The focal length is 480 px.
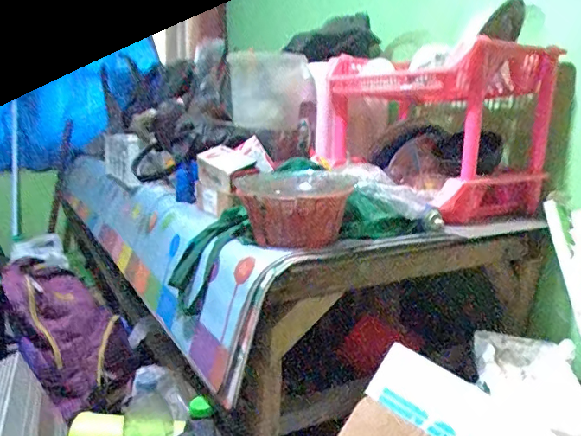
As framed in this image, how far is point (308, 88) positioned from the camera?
1208 mm

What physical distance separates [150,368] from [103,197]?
0.820 m

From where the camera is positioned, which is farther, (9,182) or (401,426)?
(9,182)

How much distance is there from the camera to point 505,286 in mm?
1041

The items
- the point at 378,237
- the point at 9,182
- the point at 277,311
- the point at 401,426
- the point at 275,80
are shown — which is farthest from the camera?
the point at 9,182

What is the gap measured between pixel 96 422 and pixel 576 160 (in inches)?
44.13

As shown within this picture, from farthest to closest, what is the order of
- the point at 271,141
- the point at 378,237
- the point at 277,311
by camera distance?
the point at 271,141 → the point at 378,237 → the point at 277,311

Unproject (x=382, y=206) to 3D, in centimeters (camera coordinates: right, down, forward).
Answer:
(16.5, -2.1, 86.3)

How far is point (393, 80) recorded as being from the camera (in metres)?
1.069

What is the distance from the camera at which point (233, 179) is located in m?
0.918

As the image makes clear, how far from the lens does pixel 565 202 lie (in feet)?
3.271

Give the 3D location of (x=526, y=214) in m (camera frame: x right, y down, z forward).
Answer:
(0.489, -0.006, 1.002)

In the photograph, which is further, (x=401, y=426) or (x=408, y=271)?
(x=408, y=271)

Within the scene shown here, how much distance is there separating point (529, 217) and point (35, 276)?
1.226m

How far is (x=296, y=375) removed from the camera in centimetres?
84.8

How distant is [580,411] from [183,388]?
80.8cm

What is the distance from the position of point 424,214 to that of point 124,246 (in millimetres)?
843

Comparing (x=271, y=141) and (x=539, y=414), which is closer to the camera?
(x=539, y=414)

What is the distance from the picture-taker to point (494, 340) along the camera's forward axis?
102.8 centimetres

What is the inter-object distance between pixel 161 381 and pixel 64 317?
11.41 inches

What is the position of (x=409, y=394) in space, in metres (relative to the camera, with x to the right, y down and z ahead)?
(0.182, 0.271, 0.739)

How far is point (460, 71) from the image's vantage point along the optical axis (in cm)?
90.5

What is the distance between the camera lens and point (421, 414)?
0.706 meters
